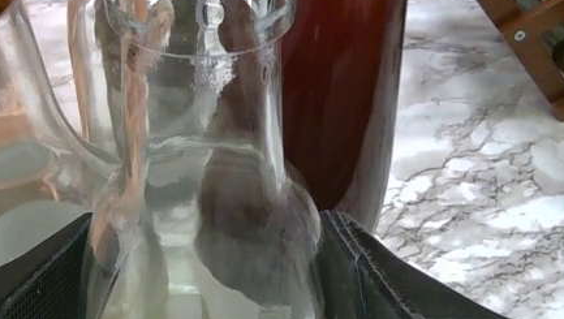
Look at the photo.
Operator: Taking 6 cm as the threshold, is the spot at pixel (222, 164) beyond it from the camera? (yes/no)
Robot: yes
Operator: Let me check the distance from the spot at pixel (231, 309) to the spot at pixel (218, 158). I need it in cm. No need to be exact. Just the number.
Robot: 3
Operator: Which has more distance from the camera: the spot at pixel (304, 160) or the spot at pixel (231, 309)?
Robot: spot at pixel (304, 160)
